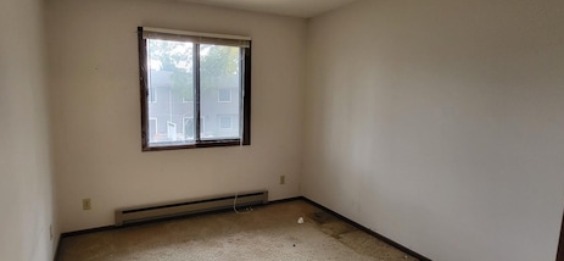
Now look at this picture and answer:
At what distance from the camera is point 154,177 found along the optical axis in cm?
307

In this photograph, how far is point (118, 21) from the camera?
2751 millimetres

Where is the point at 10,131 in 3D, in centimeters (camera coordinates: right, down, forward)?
(-122, 0, 131)

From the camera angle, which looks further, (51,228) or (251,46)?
(251,46)

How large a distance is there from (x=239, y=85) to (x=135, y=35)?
116 cm

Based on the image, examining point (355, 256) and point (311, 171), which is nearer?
point (355, 256)

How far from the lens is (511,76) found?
2.12 m

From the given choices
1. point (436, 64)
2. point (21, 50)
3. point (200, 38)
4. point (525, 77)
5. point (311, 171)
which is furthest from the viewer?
point (311, 171)

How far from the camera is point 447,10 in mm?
2433

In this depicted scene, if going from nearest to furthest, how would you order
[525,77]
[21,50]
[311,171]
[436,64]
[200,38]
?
[21,50] → [525,77] → [436,64] → [200,38] → [311,171]

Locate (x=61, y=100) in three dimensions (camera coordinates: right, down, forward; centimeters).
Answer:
(-190, -26, 255)

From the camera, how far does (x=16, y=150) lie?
1.38 metres

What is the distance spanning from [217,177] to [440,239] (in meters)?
2.11

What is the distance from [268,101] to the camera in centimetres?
367

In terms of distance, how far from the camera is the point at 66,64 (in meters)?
2.54

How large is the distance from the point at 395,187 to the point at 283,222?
114 cm

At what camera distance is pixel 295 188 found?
4032mm

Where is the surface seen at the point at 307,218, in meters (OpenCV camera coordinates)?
(0.25, 0.94, 3.42)

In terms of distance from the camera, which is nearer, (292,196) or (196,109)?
(196,109)

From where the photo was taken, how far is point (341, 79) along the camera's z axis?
3.36 m

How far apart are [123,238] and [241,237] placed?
1.07m

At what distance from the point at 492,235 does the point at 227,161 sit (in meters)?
2.35

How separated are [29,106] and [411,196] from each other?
2804 mm
